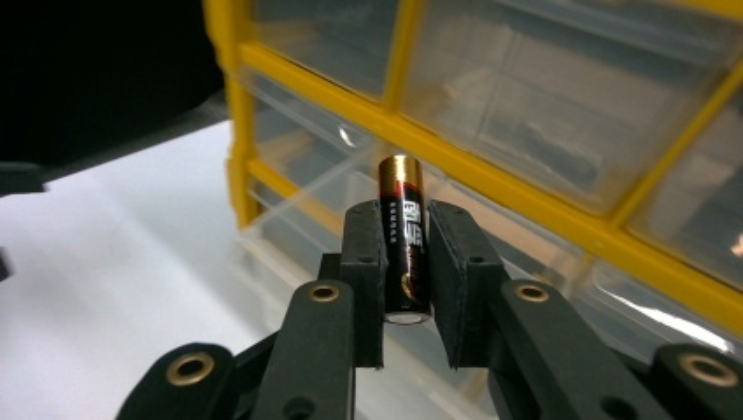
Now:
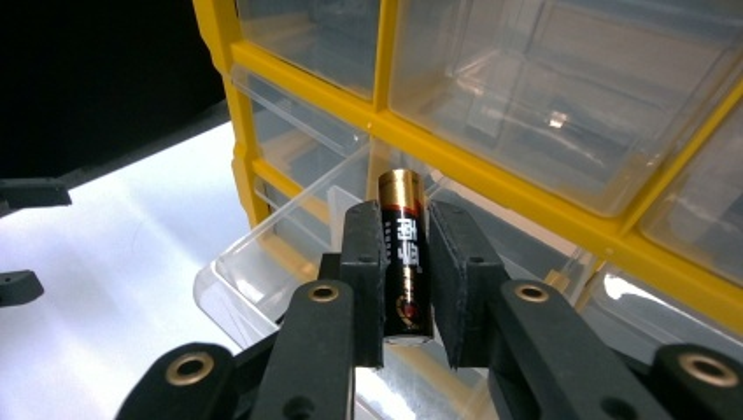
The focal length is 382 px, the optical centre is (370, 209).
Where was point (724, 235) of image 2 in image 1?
[697, 231]
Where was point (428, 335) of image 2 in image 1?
on the gripper
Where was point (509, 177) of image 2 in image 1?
[509, 178]
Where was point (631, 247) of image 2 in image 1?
[618, 242]
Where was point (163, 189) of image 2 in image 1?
[144, 189]
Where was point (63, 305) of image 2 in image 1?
[32, 302]
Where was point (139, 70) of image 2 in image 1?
[113, 71]
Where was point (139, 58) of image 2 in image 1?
[114, 59]
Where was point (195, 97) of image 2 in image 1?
[170, 102]
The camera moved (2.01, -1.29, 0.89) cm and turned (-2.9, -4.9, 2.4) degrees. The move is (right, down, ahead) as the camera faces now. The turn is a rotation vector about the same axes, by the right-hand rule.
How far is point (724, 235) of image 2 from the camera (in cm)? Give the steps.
Match in image 1: (697, 231)
Lens distortion: small
Corrected for the turn = (697, 231) rotated by (2.9, 4.9, -2.4) degrees = (758, 197)
Shift in y = 197 − 235 = -38 px
Pixels from centre = 197 − 209 = -12 px
Depth = (focal length × move down − pixels from centre × move ahead) / shift = (382 × (-1.29) − (-12) × 0.89) / (-38) = (-492.78 − (-10.68)) / (-38) = -482.1 / (-38) = 12.7 cm
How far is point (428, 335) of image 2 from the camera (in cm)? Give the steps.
Match in image 1: it moves with the camera, so can't triangulate
Depth by eye ≈ 8.8 cm
